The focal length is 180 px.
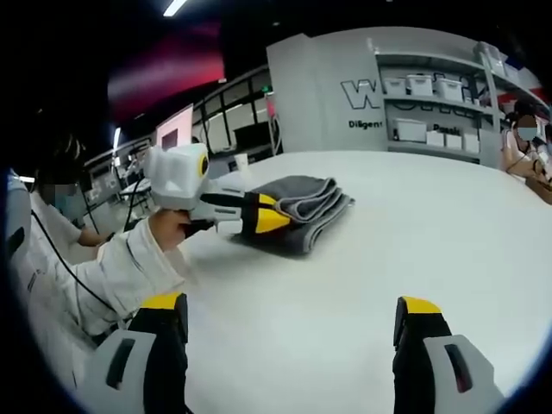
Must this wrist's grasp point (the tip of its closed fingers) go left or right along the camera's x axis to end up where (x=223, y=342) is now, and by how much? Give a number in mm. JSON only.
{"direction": "left", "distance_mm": 74}

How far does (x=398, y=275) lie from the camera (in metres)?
0.185

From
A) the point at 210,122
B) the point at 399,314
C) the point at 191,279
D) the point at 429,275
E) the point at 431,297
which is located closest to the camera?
the point at 399,314

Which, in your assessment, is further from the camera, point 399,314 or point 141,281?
point 141,281

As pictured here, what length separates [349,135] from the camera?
2.450m

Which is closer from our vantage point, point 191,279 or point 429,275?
point 429,275

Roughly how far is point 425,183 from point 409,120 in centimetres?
187.8

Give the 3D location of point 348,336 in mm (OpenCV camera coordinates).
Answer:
(57, 112, 135)

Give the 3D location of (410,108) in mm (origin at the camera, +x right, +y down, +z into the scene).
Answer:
(1692, -1462, 1764)

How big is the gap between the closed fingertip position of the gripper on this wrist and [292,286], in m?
0.084

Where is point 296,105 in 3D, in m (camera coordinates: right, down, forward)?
(0.156, -1.731, 2.532)

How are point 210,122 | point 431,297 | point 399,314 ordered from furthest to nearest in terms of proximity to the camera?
1. point 210,122
2. point 431,297
3. point 399,314

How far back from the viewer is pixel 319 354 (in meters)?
0.125

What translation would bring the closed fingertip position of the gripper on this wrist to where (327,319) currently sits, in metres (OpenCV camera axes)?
(0.029, 0.048, 0.030)

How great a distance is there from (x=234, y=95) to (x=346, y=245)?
15.160ft

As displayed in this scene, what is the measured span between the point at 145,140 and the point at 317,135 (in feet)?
17.287

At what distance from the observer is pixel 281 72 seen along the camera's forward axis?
7.597ft

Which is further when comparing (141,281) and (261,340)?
(141,281)

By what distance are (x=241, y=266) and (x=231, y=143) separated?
469.4 centimetres

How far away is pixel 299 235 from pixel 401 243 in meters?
0.155

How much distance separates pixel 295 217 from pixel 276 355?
0.174m

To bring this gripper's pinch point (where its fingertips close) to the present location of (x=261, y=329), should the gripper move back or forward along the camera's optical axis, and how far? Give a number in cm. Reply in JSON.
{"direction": "forward", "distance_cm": 3.1}

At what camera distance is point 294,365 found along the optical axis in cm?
11.8

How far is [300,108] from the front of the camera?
2.532m

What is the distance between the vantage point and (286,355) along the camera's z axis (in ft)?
0.420

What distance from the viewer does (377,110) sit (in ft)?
6.760

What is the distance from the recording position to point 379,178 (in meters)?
0.505
